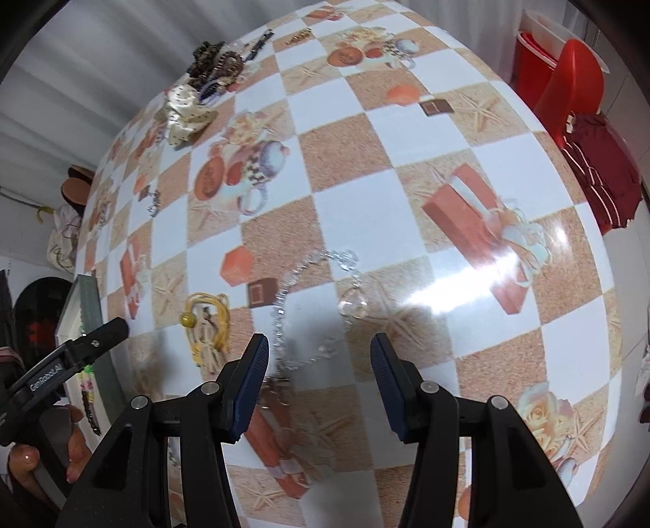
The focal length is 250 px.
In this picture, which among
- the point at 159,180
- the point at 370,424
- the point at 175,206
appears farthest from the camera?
the point at 159,180

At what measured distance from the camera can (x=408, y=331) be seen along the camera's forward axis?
14.1cm

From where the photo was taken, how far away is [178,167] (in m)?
0.245

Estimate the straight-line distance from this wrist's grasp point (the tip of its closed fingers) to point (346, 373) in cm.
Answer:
3.5

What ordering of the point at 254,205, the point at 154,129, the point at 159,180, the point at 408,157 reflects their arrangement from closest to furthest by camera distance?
the point at 408,157 → the point at 254,205 → the point at 159,180 → the point at 154,129

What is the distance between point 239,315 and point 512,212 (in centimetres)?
20.9

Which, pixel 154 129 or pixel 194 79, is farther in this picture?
pixel 154 129

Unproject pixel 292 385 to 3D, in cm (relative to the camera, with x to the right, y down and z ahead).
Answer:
(-1.7, 7.3, 15.8)

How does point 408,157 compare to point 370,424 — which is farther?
point 408,157

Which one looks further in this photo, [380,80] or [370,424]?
[380,80]

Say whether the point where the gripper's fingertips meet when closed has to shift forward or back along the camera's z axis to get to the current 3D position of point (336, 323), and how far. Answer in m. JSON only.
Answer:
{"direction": "forward", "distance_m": 0.027}

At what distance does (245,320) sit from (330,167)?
0.131 m

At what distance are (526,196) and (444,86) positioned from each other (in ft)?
0.403

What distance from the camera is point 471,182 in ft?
0.457

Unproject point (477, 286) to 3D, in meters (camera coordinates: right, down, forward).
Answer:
(0.097, 0.006, 0.131)

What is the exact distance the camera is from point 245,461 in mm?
158

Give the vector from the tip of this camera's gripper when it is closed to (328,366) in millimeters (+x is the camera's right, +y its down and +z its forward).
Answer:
(5, 21, 24)

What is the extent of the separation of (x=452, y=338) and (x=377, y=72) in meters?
0.244

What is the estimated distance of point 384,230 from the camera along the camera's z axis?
0.512ft

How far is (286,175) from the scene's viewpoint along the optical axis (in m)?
0.188

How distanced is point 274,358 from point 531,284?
0.591 ft

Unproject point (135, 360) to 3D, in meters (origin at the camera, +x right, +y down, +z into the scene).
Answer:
(-0.210, 0.096, 0.219)

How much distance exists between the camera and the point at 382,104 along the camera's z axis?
172 mm

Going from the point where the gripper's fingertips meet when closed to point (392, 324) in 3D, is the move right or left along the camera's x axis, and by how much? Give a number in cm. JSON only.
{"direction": "right", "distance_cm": 4.4}

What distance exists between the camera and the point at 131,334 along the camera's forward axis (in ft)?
0.747

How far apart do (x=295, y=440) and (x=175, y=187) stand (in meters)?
0.276

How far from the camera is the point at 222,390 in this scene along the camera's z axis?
76 mm
